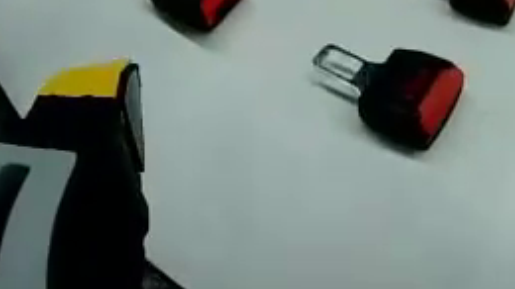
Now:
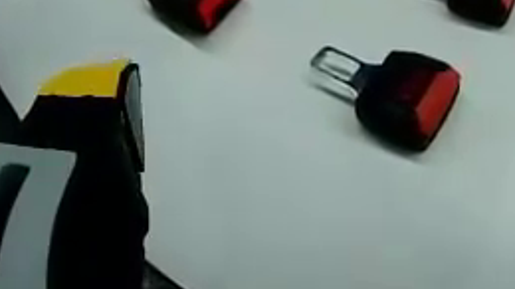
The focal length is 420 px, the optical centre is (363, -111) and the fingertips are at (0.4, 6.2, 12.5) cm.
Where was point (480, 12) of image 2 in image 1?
[483, 11]
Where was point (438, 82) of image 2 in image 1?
[441, 80]
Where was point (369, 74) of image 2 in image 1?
[372, 72]
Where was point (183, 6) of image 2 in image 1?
[185, 4]
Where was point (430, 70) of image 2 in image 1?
[433, 68]
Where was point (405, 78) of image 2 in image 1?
[408, 77]
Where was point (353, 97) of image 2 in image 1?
[356, 96]
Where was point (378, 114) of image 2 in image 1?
[381, 113]
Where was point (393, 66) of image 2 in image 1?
[396, 64]
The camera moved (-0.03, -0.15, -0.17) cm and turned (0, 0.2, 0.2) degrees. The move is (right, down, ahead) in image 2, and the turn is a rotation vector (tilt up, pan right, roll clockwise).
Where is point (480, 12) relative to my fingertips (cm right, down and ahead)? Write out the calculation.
Same point in image 1: (483, 11)
Lens distortion: small
With the camera's turn undone = (483, 11) rotated by (0, -0.2, -0.2) degrees = (482, 10)
Shift in x = 482 - 480 = 2 px, too small to triangulate
Depth ~ 29.1 cm
Right of the camera ~ 8.6 cm
Down from the camera ~ 9.1 cm
Offset = (right, down, depth) - fingertips = (8.6, 9.1, 29.1) - (0.4, 6.2, 12.5) = (8.2, 2.9, 16.6) cm
If I closed now, would that point be between the fingertips? no
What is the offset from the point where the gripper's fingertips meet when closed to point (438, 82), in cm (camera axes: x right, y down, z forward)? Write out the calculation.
Same point in image 1: (441, 80)
Lens distortion: too large to triangulate
Depth ~ 22.1 cm
Right of the camera ~ 4.3 cm
Down from the camera ~ 11.1 cm
Offset = (right, down, depth) - fingertips = (4.3, 11.1, 22.1) - (0.4, 6.2, 12.5) = (3.9, 4.9, 9.6) cm
If I closed now, would that point be between the fingertips? no
